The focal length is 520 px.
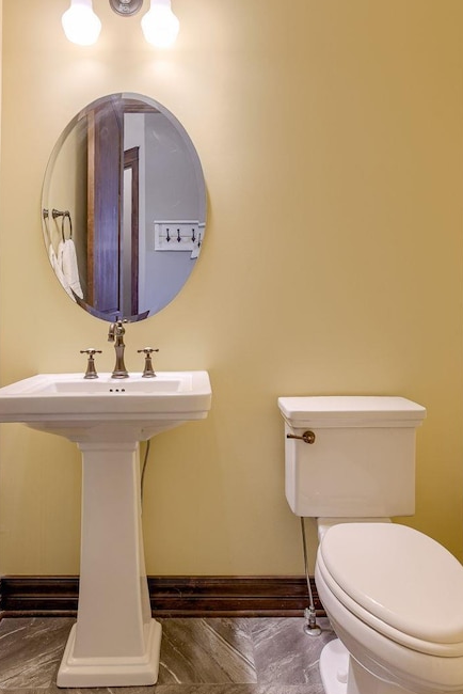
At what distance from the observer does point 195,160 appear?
179cm

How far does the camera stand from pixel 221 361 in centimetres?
188

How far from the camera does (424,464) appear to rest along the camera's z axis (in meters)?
1.95

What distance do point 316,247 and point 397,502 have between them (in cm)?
88

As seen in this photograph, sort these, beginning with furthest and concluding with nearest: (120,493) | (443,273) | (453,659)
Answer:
(443,273) > (120,493) > (453,659)

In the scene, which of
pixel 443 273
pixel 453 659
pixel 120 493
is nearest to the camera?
pixel 453 659

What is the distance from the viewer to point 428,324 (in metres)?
1.90

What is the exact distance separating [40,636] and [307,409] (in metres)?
1.16

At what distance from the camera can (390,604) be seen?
1.15 meters

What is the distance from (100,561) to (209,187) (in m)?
1.25

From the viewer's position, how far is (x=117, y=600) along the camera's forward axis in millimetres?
1585

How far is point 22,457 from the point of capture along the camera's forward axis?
1884 mm

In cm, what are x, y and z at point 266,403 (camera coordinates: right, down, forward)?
(12, 19, 190)

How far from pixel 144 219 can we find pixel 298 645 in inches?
58.8

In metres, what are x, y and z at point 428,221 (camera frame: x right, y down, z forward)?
(0.70, -0.45, 1.86)

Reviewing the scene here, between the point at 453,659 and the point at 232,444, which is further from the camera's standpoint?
the point at 232,444

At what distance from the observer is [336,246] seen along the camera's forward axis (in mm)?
1852

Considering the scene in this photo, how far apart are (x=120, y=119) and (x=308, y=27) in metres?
0.75

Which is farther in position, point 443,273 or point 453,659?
point 443,273

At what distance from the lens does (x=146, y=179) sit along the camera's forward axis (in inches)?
71.1

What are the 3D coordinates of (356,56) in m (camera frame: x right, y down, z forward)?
(0.45, -1.04, 1.79)

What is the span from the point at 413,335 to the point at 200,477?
0.92m
